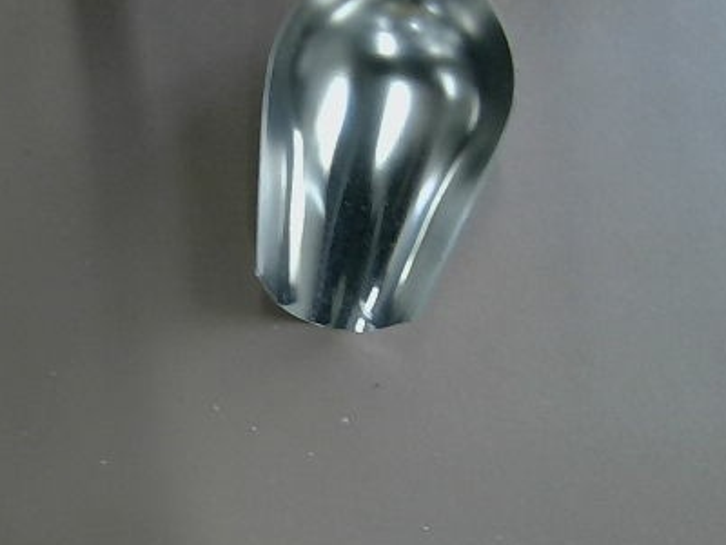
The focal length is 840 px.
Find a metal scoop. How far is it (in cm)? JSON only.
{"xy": [387, 88], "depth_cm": 34.6}
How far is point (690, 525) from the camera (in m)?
0.367
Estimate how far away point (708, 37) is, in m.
0.375
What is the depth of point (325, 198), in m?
0.347
